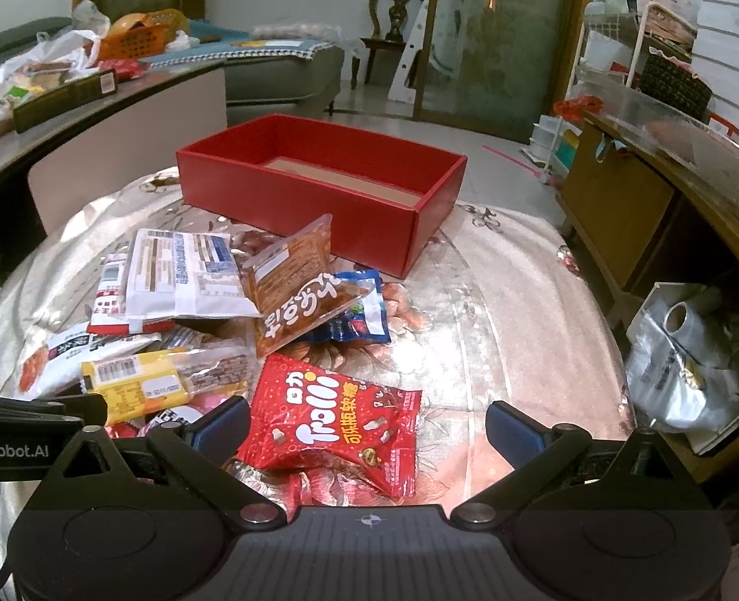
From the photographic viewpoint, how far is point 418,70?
1.67m

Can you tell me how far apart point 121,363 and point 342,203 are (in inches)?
8.23

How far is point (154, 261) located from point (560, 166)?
132.3cm

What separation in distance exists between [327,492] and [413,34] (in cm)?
240.4

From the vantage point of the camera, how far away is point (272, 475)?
188 millimetres

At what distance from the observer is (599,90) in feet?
3.07

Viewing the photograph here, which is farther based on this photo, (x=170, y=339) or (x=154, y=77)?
(x=154, y=77)

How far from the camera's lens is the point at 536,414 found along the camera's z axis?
239mm

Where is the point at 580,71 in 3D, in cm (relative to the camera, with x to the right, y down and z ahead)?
(77.2, -85.6, 99.5)

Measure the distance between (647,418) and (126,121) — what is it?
0.91 m

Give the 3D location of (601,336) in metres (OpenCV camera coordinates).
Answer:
(0.224, 0.032, 0.304)

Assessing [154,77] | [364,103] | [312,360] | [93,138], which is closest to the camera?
[312,360]

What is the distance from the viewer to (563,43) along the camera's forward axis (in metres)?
1.35

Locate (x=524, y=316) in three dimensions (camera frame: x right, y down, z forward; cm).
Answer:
(13.9, 1.3, 31.1)

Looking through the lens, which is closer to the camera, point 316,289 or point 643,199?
point 316,289

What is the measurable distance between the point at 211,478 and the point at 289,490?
0.14 metres

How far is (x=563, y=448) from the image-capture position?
0.238ft

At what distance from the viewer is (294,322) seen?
0.747ft

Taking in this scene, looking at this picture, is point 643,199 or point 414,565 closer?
point 414,565

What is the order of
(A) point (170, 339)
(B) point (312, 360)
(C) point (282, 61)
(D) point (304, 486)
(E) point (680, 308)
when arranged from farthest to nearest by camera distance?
1. (C) point (282, 61)
2. (E) point (680, 308)
3. (B) point (312, 360)
4. (A) point (170, 339)
5. (D) point (304, 486)

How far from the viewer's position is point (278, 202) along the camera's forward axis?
0.34 m

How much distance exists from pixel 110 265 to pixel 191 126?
1.729ft

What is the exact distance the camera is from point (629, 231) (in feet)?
1.93
